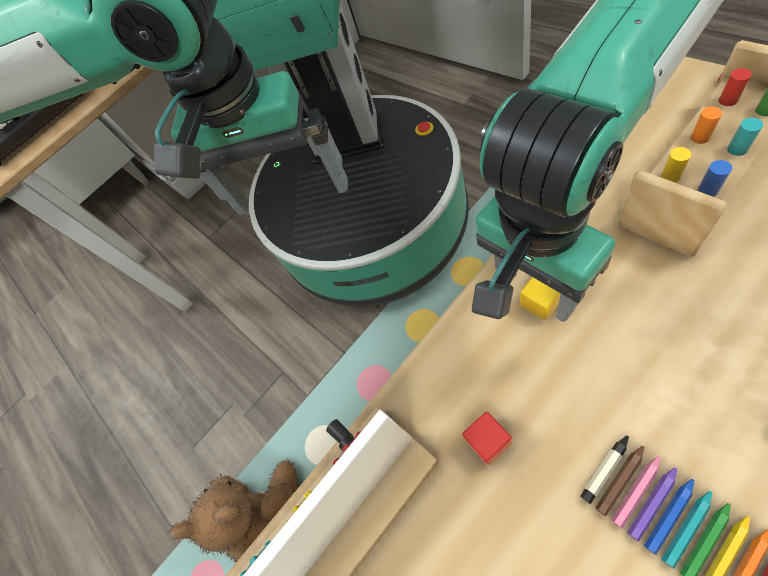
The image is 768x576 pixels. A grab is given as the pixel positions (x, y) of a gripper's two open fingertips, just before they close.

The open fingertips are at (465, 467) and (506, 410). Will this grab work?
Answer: Yes

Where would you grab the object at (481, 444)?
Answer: [[468, 458], [507, 422]]

